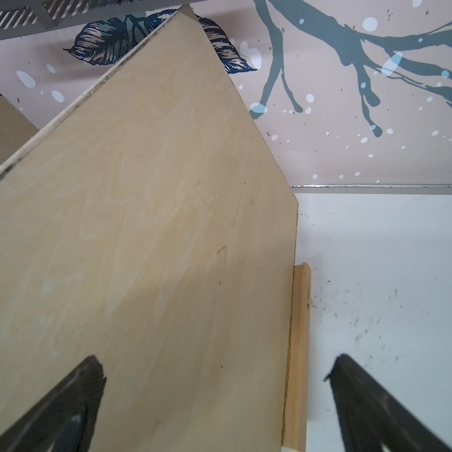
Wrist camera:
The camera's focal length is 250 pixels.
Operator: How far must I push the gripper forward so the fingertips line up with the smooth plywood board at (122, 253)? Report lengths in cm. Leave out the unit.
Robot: 6.2
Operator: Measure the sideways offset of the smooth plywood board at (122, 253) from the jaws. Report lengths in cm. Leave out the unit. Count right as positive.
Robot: -5.6
